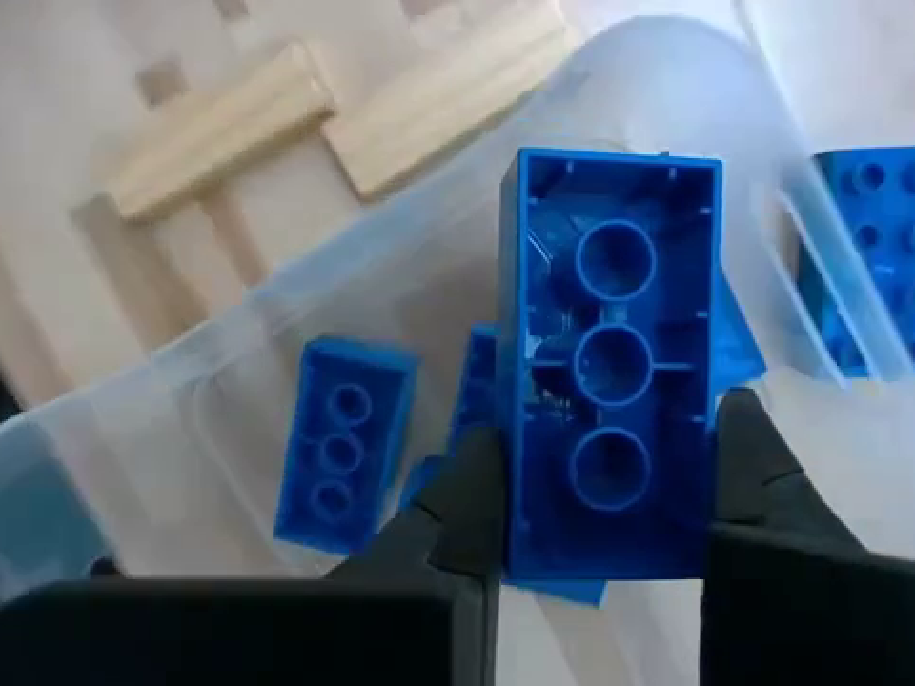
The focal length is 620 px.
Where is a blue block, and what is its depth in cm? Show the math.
Position in the image: (610, 279)
Edges: (603, 578), (613, 155)
Size in pixels = sqrt((613 - 603)^2 + (578 - 155)^2) = 423 px
Real size ≈ 6.3 cm
Distance = focal length * real size / size in pixels = 620 * 6.3 / 423 = 9.2 cm
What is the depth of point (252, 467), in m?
0.222
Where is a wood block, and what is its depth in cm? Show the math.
Position in the image: (445, 98)
Edges: (431, 57), (477, 129)
Size in pixels = sqrt((477 - 431)^2 + (129 - 57)^2) = 85 px
Real size ≈ 2.4 cm
Distance = focal length * real size / size in pixels = 620 * 2.4 / 85 = 17.5 cm
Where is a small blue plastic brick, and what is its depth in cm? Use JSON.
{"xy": [889, 181], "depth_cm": 16.4}
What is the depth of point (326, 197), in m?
0.199
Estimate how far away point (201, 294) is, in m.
0.211
